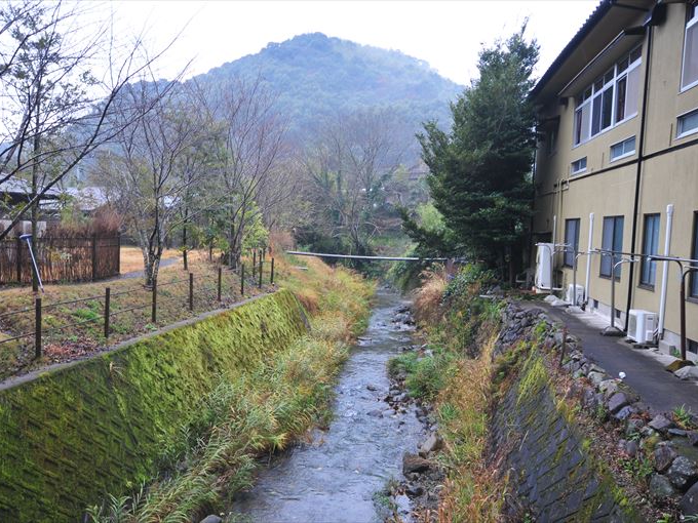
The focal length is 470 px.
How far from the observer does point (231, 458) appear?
7048mm

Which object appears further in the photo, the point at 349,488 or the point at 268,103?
the point at 268,103

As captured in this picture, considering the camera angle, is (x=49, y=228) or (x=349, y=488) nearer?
(x=349, y=488)

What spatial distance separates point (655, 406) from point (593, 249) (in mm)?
6330

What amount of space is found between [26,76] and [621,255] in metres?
9.96

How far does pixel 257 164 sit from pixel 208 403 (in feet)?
33.6

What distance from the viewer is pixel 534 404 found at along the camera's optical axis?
6.65m

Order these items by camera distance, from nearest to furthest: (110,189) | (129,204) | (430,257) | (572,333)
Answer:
(572,333), (129,204), (110,189), (430,257)

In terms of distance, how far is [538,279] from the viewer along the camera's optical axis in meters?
13.3

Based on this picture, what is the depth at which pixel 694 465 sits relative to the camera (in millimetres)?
3655

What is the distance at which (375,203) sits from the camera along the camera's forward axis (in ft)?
128

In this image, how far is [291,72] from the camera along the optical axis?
77.8 m

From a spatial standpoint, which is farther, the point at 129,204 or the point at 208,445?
the point at 129,204

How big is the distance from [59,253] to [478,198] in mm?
11547

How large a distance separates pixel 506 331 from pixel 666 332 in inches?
138

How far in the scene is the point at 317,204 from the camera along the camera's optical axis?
37305mm

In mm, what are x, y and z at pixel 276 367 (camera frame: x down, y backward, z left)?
(2336, -10309, 1595)

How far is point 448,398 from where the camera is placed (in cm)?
988

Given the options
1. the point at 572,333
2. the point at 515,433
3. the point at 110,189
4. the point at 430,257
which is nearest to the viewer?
the point at 515,433

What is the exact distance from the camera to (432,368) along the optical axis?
37.6ft

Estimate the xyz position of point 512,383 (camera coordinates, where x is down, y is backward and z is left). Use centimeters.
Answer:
(215, -835, -289)

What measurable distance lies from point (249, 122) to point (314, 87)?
61890 millimetres

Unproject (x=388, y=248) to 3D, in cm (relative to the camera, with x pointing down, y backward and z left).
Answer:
(-99, -3612, -302)
